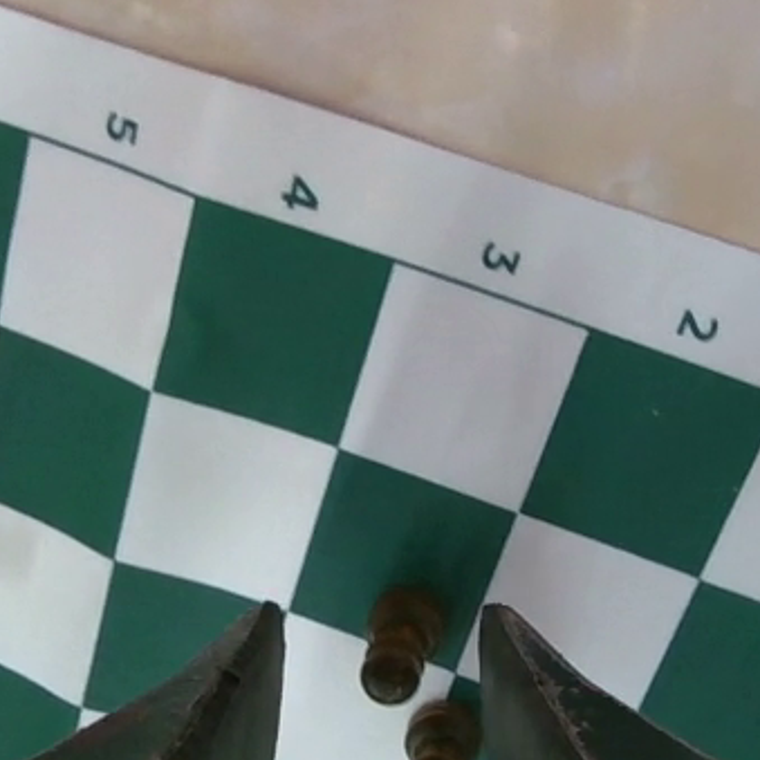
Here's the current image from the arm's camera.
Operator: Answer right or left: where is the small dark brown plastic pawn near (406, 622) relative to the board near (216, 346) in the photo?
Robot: right
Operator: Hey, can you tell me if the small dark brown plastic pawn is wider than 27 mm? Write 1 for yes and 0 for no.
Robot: 0
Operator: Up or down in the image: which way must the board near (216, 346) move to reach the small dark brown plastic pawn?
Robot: down
